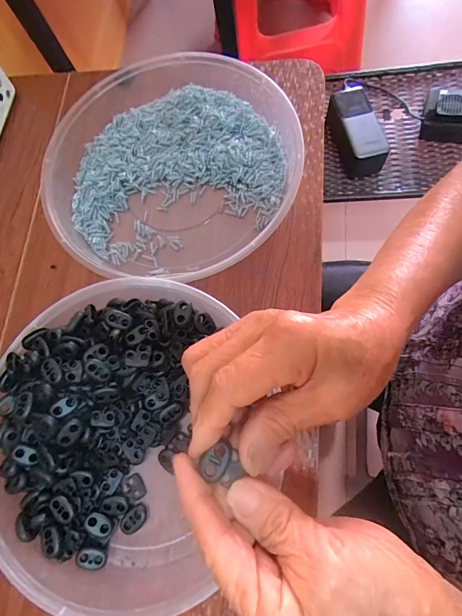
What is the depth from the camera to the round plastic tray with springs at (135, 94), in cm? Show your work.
Edge pixels: (42, 161), (305, 161)
Physical span across the line of sight ≈ 24.7 cm
Span in the image = 305 - 42 = 263 px
Focal length ≈ 360 px
Distance = focal length * physical span / span in the image = 360 * 24.7 / 263 = 33.8 cm
